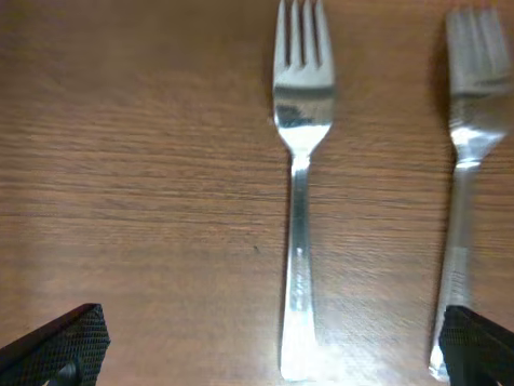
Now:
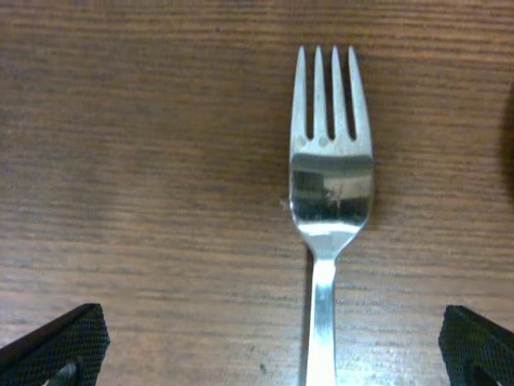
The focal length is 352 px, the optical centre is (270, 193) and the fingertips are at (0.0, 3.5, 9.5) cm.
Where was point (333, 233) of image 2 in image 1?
[305, 137]
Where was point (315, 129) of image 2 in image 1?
[292, 59]
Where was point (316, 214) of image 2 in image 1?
[293, 122]
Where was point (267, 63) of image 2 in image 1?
[257, 13]
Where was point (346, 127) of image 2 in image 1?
[314, 57]
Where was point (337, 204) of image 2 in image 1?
[308, 116]
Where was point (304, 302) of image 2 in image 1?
[286, 196]
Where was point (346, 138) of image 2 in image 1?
[314, 65]
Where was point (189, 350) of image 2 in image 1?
[200, 235]
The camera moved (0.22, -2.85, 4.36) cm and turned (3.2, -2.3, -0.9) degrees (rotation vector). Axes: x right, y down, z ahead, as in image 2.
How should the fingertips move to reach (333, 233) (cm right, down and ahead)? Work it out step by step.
Match in image 1: (305, 137)
Lens distortion: small
With the camera's turn undone = (305, 137) rotated by (-3.2, 2.3, 0.9) degrees = (320, 157)
Shift in y = 157 - 233 = -76 px
Pixels from centre = 157 - 193 = -36 px
Depth = (focal length · move down - pixels from centre · move ahead) / shift = (352 · (-2.85) - (-36) · 4.36) / (-76) = (-1003.2 - (-156.96)) / (-76) = -846.24 / (-76) = 11.1 cm
Right of the camera = (x - centre x) · depth / focal length = (333 - 270) · 11.1 / 352 = 2.0 cm
Down from the camera = (y - centre y) · depth / focal length = (233 - 193) · 11.1 / 352 = 1.3 cm
Offset = (right, down, depth) - fingertips = (2.0, 1.3, 11.1) - (0.0, 3.5, 9.5) = (2.0, -2.2, 1.6) cm
Between the fingers? no
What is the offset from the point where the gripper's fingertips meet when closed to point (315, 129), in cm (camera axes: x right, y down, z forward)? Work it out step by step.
Match in image 1: (292, 59)
Lens distortion: small
With the camera's turn undone = (292, 59) rotated by (-3.2, 2.3, 0.9) degrees = (308, 81)
Shift in y = 81 - 129 = -48 px
Pixels from centre = 81 - 193 = -112 px
Depth = (focal length · move down - pixels from centre · move ahead) / shift = (352 · (-2.85) - (-112) · 4.36) / (-48) = (-1003.2 - (-488.32)) / (-48) = -514.88 / (-48) = 10.7 cm
Right of the camera = (x - centre x) · depth / focal length = (315 - 270) · 10.7 / 352 = 1.4 cm
Down from the camera = (y - centre y) · depth / focal length = (129 - 193) · 10.7 / 352 = -1.9 cm
Offset = (right, down, depth) - fingertips = (1.4, -1.9, 10.7) - (0.0, 3.5, 9.5) = (1.4, -5.4, 1.2) cm
Between the fingers? no
